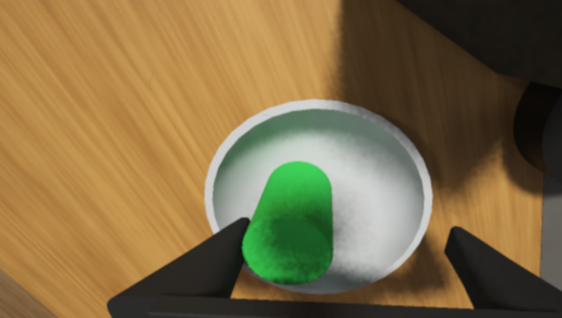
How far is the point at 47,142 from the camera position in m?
0.155

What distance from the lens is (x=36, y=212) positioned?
173mm

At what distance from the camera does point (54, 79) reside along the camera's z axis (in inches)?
5.61

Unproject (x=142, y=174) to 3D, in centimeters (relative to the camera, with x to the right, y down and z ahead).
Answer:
(-6.4, 0.9, 15.4)

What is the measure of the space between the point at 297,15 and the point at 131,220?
0.431 feet

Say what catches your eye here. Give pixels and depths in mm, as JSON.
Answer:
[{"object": "cylinder", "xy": [292, 226], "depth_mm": 93}, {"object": "bowl", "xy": [355, 172], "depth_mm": 132}]

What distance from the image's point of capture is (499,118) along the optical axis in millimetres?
116

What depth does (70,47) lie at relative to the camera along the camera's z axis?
0.446 feet

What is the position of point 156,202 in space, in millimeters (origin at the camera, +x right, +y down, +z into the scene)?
(-60, 23, 160)

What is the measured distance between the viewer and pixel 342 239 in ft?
0.468

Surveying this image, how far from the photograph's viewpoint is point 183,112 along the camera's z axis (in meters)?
0.139

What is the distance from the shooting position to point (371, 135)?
115 mm
